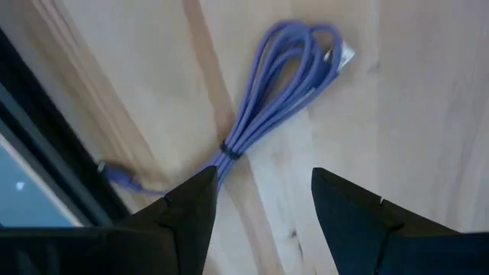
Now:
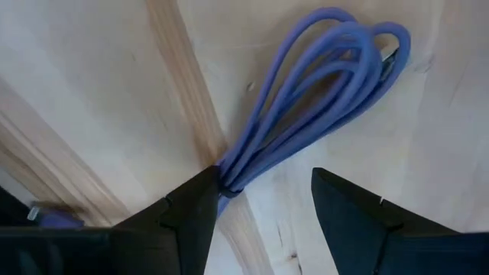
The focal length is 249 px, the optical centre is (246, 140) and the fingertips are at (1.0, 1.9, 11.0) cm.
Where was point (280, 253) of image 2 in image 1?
[281, 230]
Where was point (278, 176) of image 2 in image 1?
[276, 153]
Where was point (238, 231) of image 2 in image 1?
[244, 200]
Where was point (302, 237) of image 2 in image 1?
[299, 215]
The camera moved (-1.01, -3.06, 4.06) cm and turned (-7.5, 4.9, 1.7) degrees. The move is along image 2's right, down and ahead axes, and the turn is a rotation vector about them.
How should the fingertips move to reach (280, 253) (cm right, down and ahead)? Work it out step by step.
Same point in image 1: (281, 230)
Lens distortion: small
Without the rotation = (281, 230) rotated by (7.5, -4.9, -1.7) degrees = (261, 193)
Disparity in y = 193 − 253 = -60 px
Pixels from centre = 193 − 140 = 53 px
Depth = (focal length × move down − pixels from centre × move ahead) / disparity = (249 × (-3.06) − 53 × 4.06) / (-60) = (-761.94 − 215.18) / (-60) = -977.12 / (-60) = 16.3 cm
Right of the camera = (x − centre x) × depth / focal length = (280 − 246) × 16.3 / 249 = 2.2 cm
Down from the camera = (y − centre y) × depth / focal length = (253 − 140) × 16.3 / 249 = 7.4 cm
From the fingertips = (right, down, depth) − fingertips = (2.2, 7.4, 16.3) − (1.0, 1.9, 11.0) = (1.2, 5.5, 5.3) cm
Is that point where the fingertips would close? no
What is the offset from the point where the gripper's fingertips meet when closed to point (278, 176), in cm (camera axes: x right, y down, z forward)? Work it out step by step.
Same point in image 1: (276, 153)
Lens distortion: small
Without the rotation = (276, 153) rotated by (7.5, -4.9, -1.7) degrees = (254, 120)
Disparity in y = 120 − 176 = -56 px
Pixels from centre = 120 − 140 = -20 px
Depth = (focal length × move down − pixels from centre × move ahead) / disparity = (249 × (-3.06) − (-20) × 4.06) / (-56) = (-761.94 − (-81.2)) / (-56) = -680.74 / (-56) = 12.2 cm
Right of the camera = (x − centre x) × depth / focal length = (278 − 246) × 12.2 / 249 = 1.6 cm
Down from the camera = (y − centre y) × depth / focal length = (176 − 140) × 12.2 / 249 = 1.8 cm
From the fingertips = (right, down, depth) − fingertips = (1.6, 1.8, 12.2) − (1.0, 1.9, 11.0) = (0.6, -0.1, 1.2) cm
Is that point where the fingertips would close? maybe
